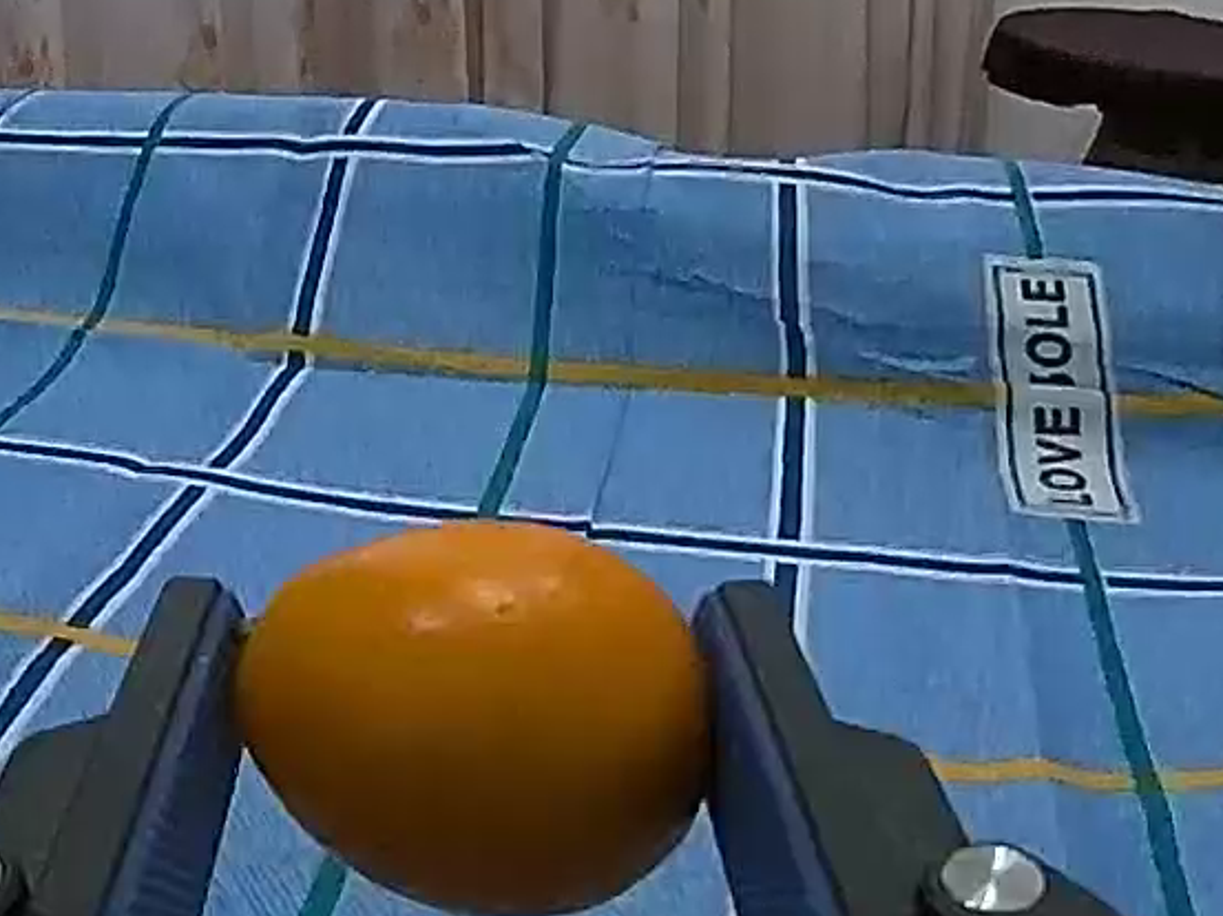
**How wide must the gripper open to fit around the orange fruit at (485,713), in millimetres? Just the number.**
39

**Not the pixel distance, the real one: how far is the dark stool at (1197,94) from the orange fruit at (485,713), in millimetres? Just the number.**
1976

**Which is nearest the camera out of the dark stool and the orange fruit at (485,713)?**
orange fruit

